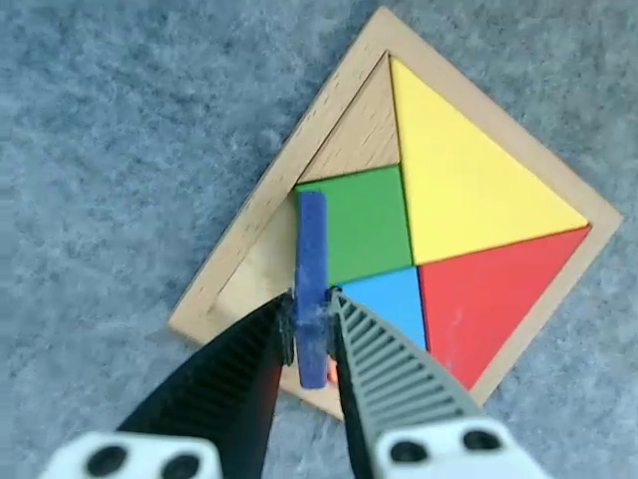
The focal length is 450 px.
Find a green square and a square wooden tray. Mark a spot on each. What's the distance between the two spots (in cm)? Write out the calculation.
Green square: at (364, 221), depth ≈ 15.0 cm
Square wooden tray: at (281, 182), depth ≈ 14.5 cm
Offset across the image ≈ 3.0 cm
Depth offset = 15.0 - 14.5 = 0.5 cm
Total distance = √(offset across the image² + depth offset²) = √(3.0² + 0.5²) = 3.0 cm
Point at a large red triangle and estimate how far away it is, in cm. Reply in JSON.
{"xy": [498, 300], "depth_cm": 16.6}
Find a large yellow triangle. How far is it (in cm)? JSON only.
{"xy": [459, 170], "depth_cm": 15.2}
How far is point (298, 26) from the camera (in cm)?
14.2
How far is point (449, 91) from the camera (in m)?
0.147
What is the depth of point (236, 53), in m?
0.141
